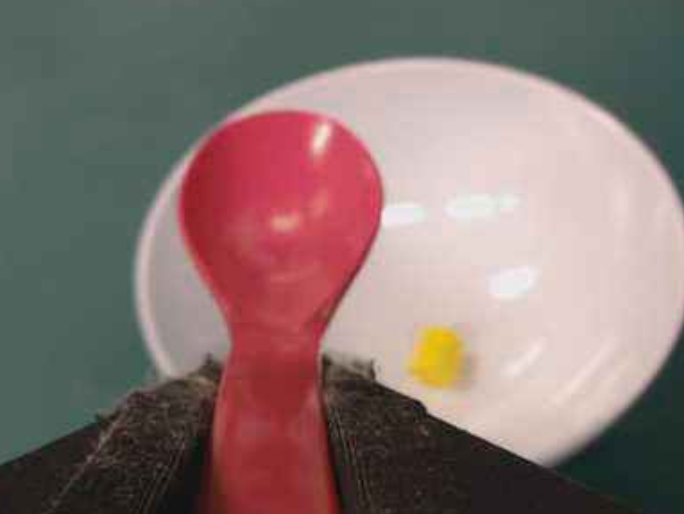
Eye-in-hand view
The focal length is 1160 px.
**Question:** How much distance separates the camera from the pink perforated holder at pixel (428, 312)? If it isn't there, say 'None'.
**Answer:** None

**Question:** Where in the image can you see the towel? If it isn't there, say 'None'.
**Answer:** None

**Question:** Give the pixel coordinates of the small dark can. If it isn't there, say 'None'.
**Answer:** None

